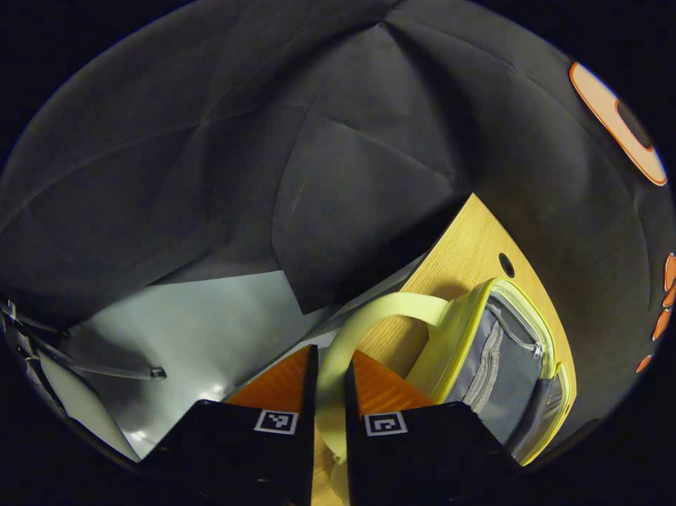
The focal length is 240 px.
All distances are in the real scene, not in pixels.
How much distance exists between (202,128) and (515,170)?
23.57 inches

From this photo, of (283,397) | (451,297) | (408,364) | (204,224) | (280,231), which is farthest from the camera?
(280,231)

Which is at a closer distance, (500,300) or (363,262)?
(500,300)

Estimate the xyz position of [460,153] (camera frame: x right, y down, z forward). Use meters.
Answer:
(0.260, -0.240, 0.399)

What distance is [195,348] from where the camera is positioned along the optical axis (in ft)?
2.038

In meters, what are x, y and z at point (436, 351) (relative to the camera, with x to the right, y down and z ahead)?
(0.075, 0.084, 0.148)

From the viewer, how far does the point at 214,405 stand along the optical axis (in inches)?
2.39

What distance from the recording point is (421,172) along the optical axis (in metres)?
0.474

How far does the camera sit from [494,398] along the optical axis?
149 mm

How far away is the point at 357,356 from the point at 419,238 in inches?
21.80

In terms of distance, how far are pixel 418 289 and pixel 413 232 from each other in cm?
40.6

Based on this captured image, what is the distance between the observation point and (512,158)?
317 mm

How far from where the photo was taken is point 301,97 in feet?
1.173

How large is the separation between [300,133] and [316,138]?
1.44 inches

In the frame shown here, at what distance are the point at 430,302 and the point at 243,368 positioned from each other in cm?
74.8

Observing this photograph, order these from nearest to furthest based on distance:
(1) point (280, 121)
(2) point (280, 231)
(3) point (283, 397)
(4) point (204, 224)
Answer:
(3) point (283, 397) → (1) point (280, 121) → (4) point (204, 224) → (2) point (280, 231)

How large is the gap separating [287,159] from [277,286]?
0.566 m

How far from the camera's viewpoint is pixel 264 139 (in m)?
0.416

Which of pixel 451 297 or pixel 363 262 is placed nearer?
pixel 451 297

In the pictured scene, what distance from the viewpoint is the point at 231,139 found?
37.0cm

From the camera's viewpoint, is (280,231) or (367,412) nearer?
(367,412)

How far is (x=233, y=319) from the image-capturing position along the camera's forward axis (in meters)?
0.737

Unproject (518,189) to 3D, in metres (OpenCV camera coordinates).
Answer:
(0.373, -0.150, 0.351)
